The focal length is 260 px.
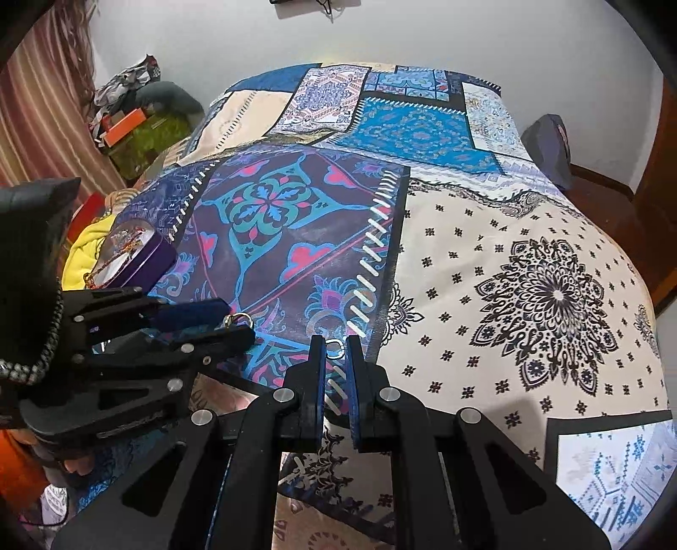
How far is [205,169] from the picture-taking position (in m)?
0.257

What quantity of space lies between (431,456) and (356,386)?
0.038 metres

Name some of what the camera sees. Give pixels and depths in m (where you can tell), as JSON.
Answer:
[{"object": "bedspread", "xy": [529, 296], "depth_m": 0.106}, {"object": "yellow cloth", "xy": [85, 250]}, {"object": "silver ring", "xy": [334, 348]}, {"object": "green mat", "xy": [144, 140], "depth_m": 1.071}]

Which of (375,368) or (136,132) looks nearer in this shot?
(375,368)

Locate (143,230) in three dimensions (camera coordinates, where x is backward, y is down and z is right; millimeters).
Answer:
(-209, -49, -186)

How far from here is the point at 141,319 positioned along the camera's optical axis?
134 millimetres

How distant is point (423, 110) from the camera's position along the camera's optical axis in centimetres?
42.1

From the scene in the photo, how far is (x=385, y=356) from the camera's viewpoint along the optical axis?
14.5 cm

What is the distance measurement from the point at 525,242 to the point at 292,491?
0.647 ft

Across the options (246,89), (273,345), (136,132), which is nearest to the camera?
(273,345)

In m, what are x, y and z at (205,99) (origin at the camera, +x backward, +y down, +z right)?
(-1.230, -1.151, -0.793)

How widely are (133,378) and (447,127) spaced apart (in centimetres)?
54.1

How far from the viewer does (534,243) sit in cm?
12.6

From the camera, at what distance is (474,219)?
16.5 cm

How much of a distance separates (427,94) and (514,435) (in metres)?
0.599

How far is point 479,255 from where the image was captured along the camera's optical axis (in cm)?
14.9

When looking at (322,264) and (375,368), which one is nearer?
(375,368)

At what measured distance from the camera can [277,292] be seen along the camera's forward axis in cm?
17.6
